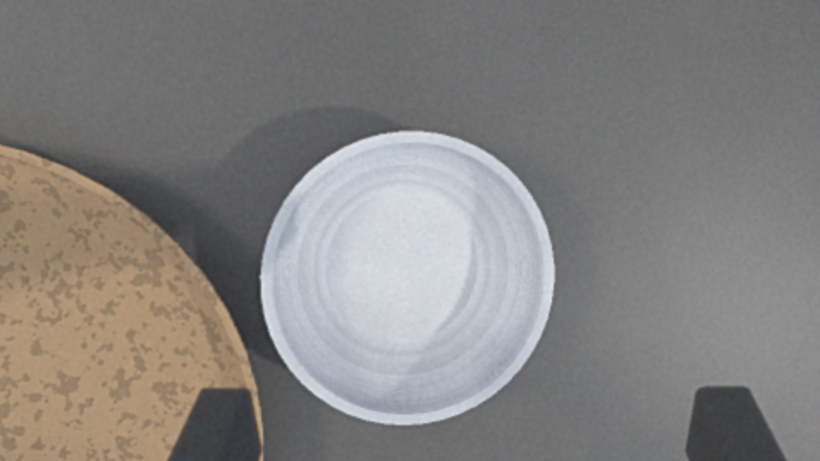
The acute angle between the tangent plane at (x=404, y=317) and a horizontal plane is 0 deg.
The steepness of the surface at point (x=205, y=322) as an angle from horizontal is 32 deg.
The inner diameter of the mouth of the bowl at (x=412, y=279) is 8 cm.
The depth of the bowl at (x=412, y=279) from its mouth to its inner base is 2 cm.
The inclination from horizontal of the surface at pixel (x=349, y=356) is 43 deg.
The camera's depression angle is 80 deg.
